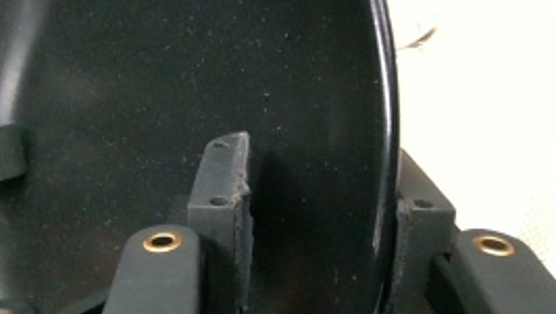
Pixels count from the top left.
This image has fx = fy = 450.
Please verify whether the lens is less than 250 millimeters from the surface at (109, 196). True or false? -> true
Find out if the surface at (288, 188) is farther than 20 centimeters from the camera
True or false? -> false
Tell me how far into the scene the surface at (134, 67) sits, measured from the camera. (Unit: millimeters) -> 171 millimeters
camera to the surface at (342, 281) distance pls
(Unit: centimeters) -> 9 centimeters
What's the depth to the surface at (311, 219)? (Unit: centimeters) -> 10 centimeters
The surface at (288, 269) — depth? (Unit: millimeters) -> 101 millimeters
